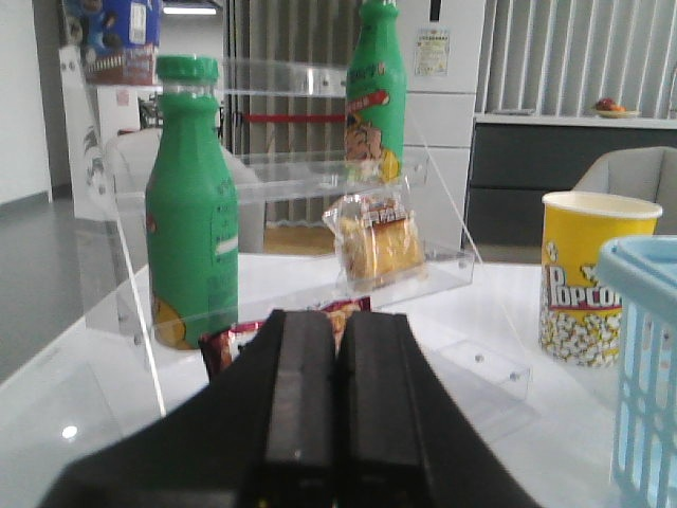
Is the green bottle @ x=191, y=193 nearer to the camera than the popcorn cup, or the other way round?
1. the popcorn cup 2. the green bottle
2. the green bottle
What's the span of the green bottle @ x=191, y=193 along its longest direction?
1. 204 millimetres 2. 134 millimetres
1. 204 millimetres
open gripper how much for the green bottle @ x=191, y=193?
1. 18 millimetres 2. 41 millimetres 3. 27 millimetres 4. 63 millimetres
4. 63 millimetres
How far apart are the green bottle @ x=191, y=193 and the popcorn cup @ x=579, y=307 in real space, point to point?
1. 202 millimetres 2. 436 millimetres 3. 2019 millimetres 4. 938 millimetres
2. 436 millimetres
